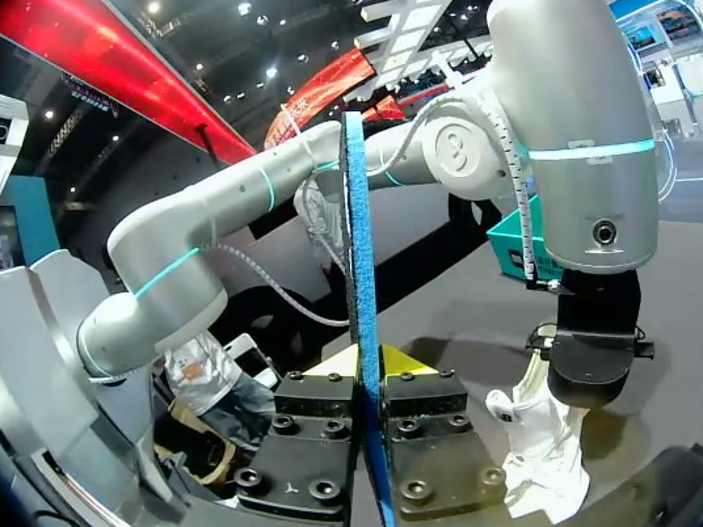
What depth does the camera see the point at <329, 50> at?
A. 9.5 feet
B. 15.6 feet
B. 15.6 feet
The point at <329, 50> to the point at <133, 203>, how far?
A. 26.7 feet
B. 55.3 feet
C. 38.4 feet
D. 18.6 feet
D. 18.6 feet
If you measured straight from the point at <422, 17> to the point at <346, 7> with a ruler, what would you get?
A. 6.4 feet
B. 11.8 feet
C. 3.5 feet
A. 6.4 feet
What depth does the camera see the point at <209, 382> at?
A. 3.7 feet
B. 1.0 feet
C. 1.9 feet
A. 3.7 feet
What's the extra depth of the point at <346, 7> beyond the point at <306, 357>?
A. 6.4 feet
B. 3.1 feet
B. 3.1 feet
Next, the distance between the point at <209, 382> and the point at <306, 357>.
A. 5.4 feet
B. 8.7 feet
A. 5.4 feet
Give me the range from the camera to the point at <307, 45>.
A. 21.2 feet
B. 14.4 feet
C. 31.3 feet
B. 14.4 feet
